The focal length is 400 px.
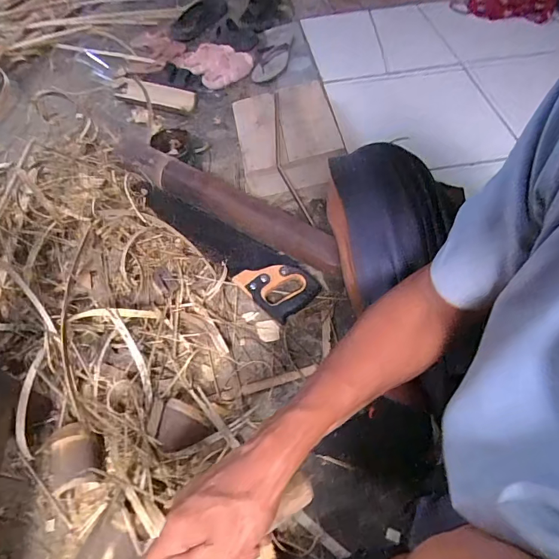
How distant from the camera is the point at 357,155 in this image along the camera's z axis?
49.7 centimetres

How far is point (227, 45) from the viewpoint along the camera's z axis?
49.09 inches

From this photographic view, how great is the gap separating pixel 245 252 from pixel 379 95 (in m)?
0.629

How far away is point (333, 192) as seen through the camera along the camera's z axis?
528mm

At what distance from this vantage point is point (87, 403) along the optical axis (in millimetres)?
688

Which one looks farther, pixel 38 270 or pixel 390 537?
pixel 38 270

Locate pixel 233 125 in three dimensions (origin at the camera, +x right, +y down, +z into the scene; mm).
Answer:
(-131, -435, 1122)

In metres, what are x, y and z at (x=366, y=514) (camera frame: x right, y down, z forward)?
(0.129, 0.349, 0.590)

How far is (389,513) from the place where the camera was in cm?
58.9

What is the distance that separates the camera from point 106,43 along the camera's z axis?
50.51 inches

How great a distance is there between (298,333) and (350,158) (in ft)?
1.184

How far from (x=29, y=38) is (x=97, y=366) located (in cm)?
119.8

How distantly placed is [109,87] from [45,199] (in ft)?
1.996

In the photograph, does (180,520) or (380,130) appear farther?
(380,130)

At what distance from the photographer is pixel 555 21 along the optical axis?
1191 millimetres

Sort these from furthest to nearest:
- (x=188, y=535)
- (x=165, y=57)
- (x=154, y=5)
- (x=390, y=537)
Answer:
(x=154, y=5) > (x=165, y=57) > (x=390, y=537) > (x=188, y=535)

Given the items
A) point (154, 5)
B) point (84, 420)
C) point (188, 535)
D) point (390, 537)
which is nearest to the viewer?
point (188, 535)

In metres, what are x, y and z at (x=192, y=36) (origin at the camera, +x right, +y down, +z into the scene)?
(-0.288, -0.802, 1.312)

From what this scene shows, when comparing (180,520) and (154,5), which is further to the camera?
(154,5)

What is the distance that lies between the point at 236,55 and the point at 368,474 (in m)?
1.204

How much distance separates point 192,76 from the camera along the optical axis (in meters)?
1.210

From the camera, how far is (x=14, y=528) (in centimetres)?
60.9

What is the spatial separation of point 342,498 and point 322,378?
1.155ft
